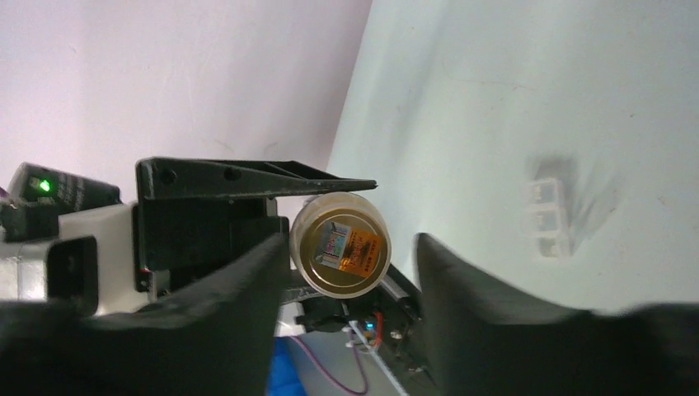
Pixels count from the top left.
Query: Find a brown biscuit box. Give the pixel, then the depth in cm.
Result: can't see any brown biscuit box
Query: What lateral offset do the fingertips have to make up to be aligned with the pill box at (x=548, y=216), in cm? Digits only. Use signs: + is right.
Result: 21.3
